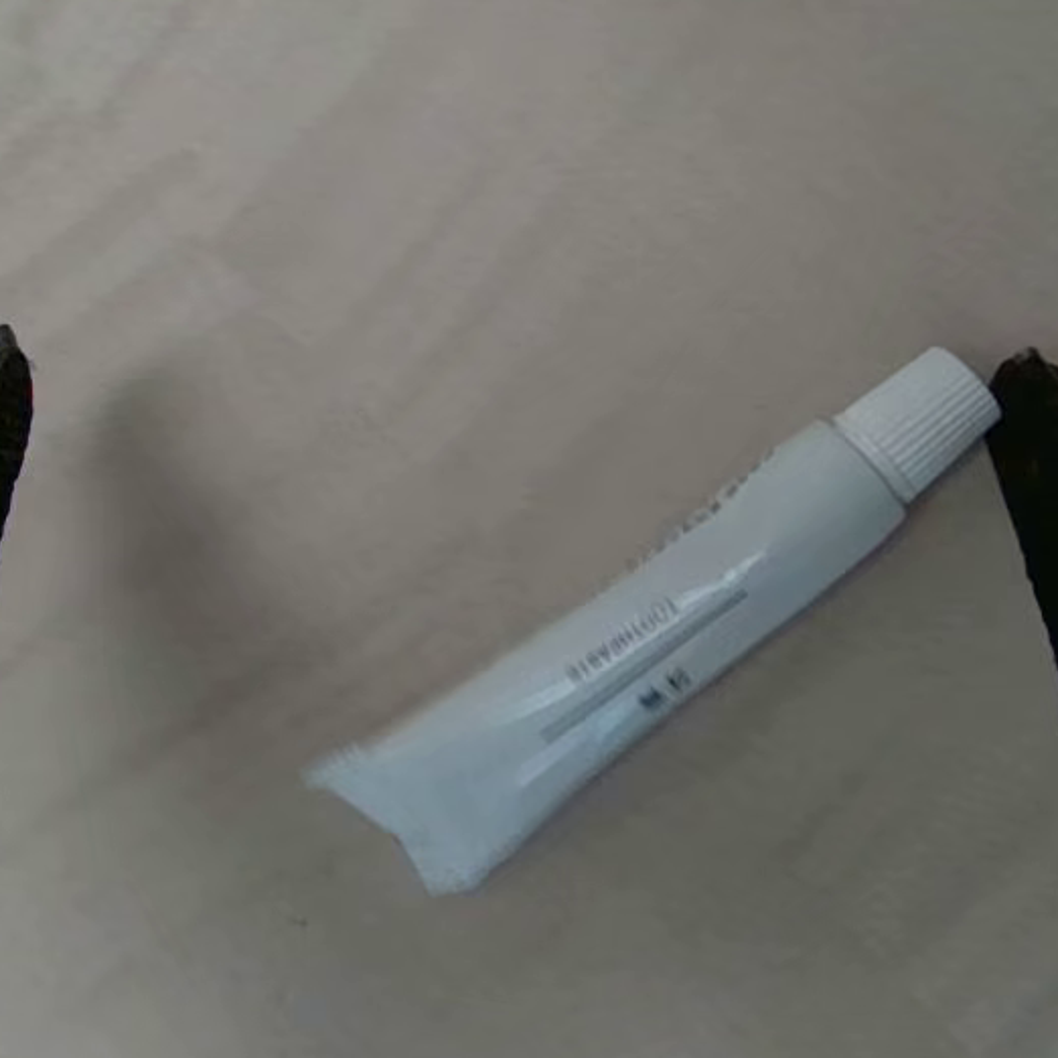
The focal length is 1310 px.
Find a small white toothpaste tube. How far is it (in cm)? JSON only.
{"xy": [635, 643], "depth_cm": 11.8}
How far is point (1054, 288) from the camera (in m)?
0.11
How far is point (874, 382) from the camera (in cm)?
11.5
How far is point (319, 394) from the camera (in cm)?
12.6
